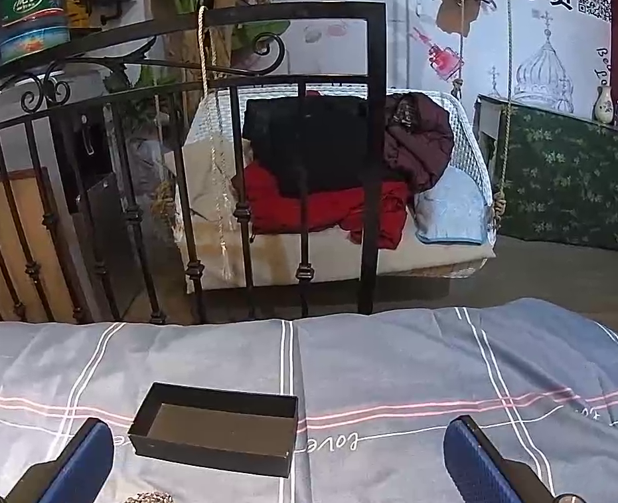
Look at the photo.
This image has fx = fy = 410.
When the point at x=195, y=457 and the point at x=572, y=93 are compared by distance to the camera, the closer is the point at x=195, y=457.
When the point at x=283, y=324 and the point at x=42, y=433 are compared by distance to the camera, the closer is the point at x=42, y=433.
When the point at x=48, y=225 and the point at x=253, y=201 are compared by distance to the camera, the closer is the point at x=48, y=225.
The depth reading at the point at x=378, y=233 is 74.1 cm.
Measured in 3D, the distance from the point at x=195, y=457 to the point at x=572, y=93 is 281.3 cm.
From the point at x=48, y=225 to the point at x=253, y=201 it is 70.4 cm.
